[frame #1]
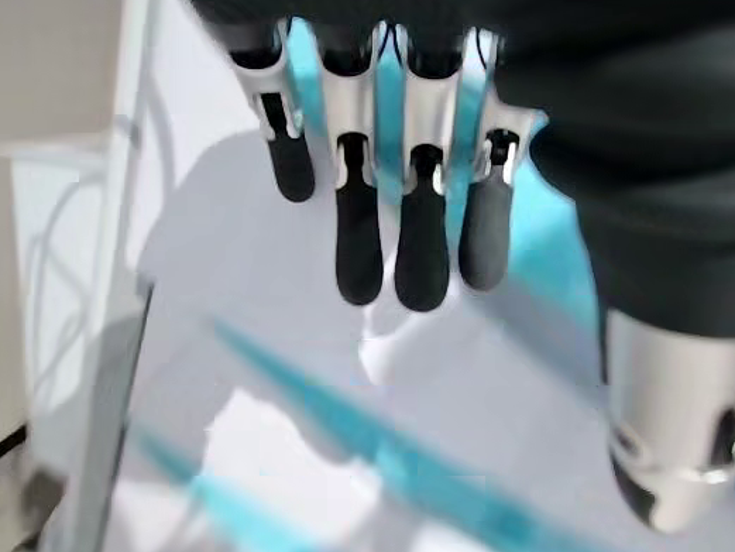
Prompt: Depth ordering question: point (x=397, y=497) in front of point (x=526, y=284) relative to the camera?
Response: Nope.

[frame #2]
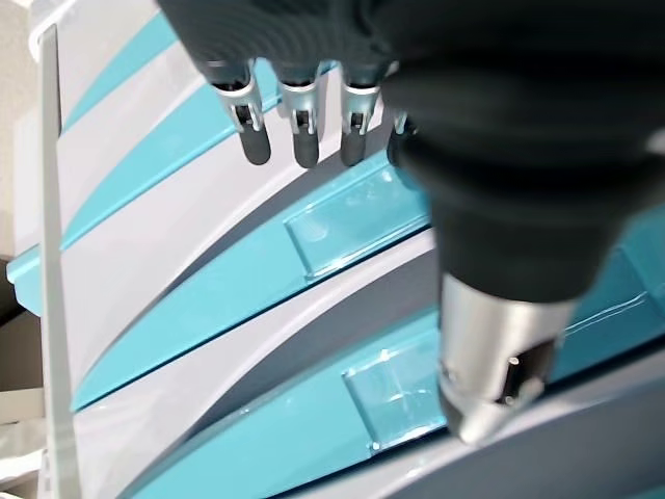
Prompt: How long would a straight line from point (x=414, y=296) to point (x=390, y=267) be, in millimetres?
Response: 20 mm.

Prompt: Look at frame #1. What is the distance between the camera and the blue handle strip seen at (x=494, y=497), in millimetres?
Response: 171 mm.

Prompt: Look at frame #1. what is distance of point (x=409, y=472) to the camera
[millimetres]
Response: 183 mm.

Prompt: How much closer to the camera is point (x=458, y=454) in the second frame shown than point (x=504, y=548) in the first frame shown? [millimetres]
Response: 30 mm.

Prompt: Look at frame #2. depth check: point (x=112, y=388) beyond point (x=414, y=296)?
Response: Yep.

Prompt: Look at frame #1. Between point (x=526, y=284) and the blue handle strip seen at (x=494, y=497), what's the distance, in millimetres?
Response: 91 mm.

